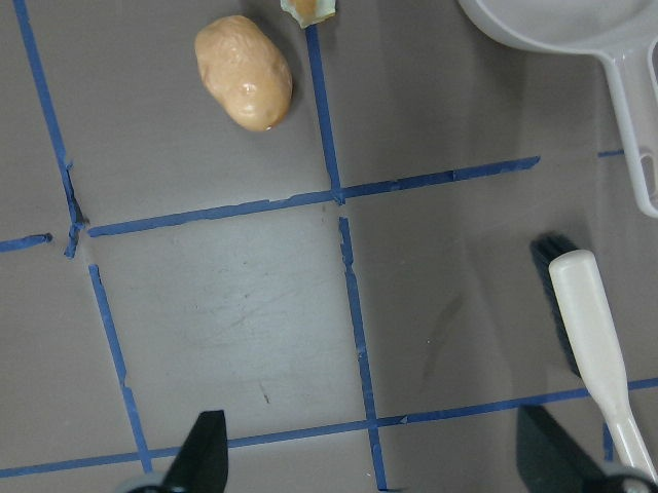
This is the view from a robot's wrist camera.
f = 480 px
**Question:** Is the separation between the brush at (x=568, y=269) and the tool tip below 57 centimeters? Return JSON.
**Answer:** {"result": true}

